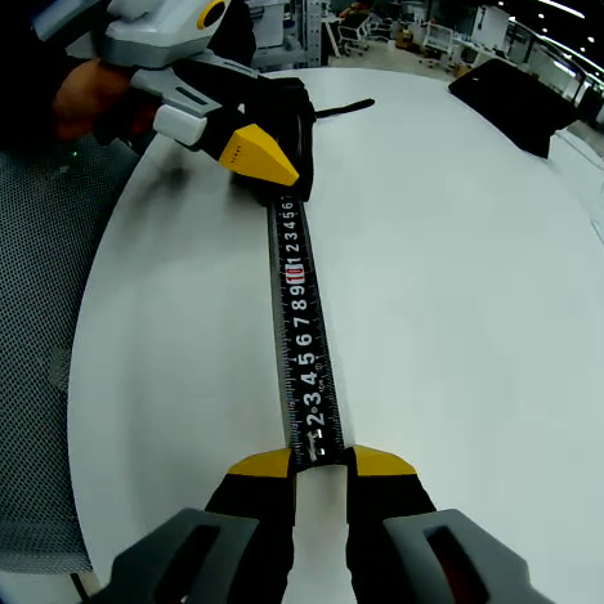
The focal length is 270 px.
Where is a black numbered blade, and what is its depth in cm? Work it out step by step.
Pixel: (307, 375)
Edge pixels: (276, 336), (324, 328)
Span in pixels = sqrt((324 - 276)^2 + (336 - 328)^2) = 49 px
Physical span: about 2.2 cm
Distance = focal length * physical span / span in pixels = 270 * 2.2 / 49 = 12.1 cm
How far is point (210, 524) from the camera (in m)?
0.048
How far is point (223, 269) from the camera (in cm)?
16.4
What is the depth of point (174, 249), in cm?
17.2
